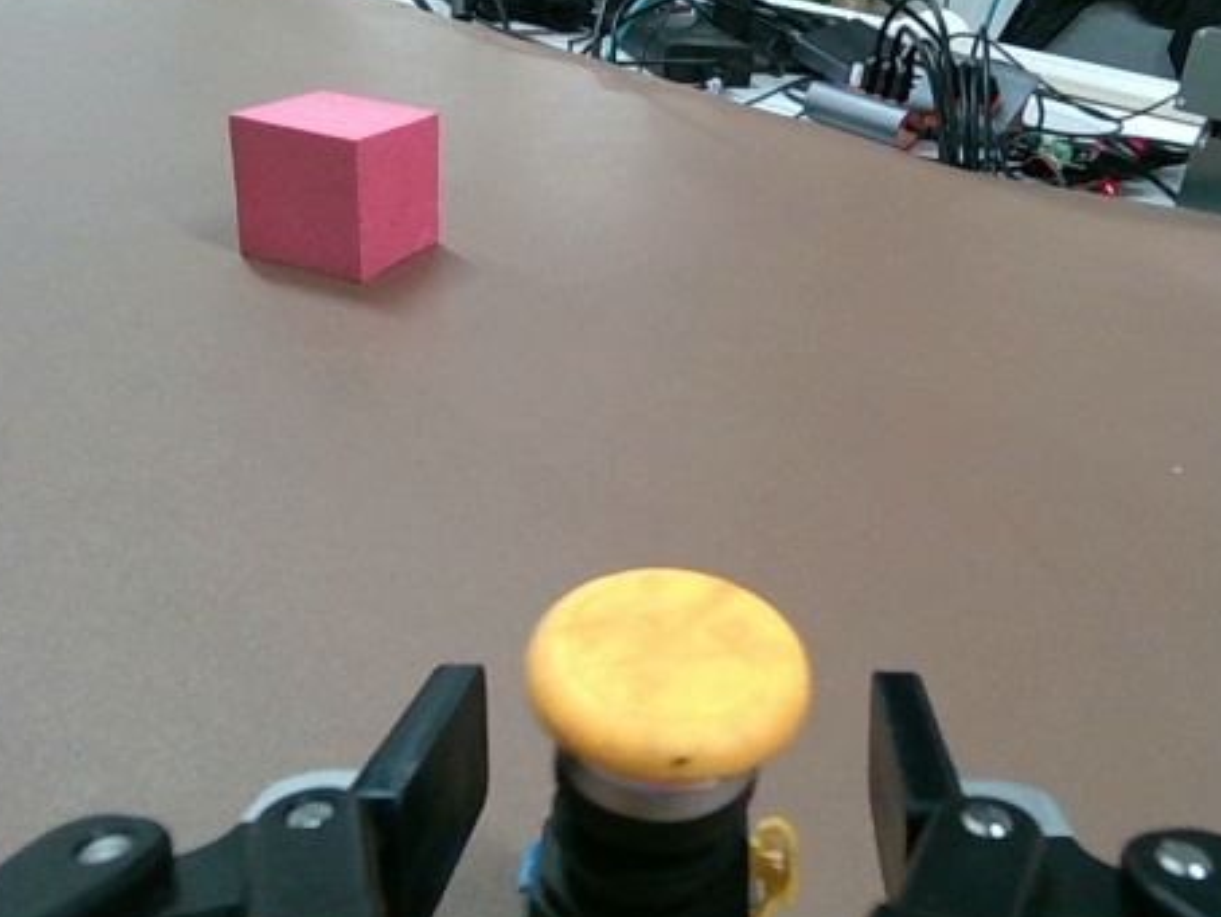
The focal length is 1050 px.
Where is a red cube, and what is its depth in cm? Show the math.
Location: (337, 176)
Opposite edges: (235, 186), (437, 186)
Size in the image = 437 − 235 = 202 px
Actual size ≈ 7.9 cm
Distance from the camera = focal length × actual size / size in the image = 1050 × 7.9 / 202 = 41.1 cm
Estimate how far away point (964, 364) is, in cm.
41.7
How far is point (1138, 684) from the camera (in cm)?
25.6
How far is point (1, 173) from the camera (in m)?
0.490
